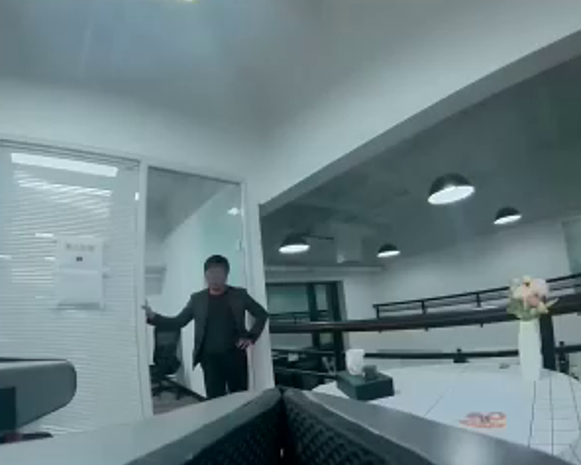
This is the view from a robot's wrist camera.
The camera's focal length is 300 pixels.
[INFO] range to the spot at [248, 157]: 2.8 m
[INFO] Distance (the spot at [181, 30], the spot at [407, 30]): 1.9 m
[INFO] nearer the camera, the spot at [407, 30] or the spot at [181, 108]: the spot at [407, 30]
